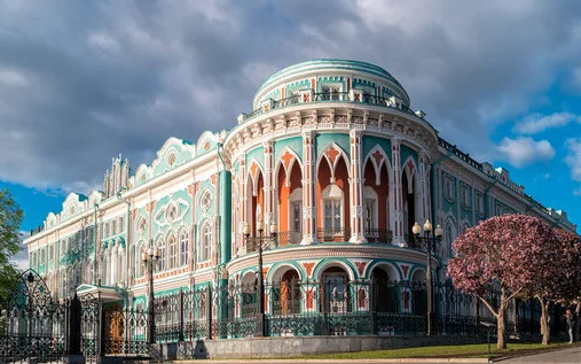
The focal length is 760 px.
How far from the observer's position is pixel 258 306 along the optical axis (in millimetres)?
28358

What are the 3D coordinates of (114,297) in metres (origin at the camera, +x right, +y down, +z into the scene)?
(-11.01, 7.22, 47.75)

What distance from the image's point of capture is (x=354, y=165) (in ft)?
110

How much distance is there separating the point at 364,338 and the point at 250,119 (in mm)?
13241

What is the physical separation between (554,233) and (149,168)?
25.8 meters

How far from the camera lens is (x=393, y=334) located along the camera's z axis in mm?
28099

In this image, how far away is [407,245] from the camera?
34.5 meters

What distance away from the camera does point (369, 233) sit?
3421 centimetres

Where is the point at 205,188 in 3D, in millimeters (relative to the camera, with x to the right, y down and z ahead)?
(-4707, 380, 42332)

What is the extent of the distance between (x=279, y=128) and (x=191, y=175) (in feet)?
33.1

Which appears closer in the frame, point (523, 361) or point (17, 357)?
point (523, 361)

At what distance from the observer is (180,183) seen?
44.9m

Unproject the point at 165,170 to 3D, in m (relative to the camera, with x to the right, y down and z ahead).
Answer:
(-7.59, -0.70, 46.36)

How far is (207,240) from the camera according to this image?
41810 mm

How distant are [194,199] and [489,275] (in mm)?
19540

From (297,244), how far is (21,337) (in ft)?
39.5

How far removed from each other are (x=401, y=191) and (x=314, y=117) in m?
5.31

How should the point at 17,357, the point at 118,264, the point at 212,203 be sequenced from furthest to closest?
the point at 118,264
the point at 212,203
the point at 17,357

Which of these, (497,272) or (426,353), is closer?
(426,353)

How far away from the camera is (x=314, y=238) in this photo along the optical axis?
33.1m

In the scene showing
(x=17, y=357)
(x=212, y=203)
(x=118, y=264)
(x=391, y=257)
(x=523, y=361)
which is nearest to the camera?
(x=523, y=361)

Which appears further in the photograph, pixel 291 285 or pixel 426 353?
pixel 291 285

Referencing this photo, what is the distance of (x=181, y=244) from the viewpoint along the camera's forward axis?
4409 cm
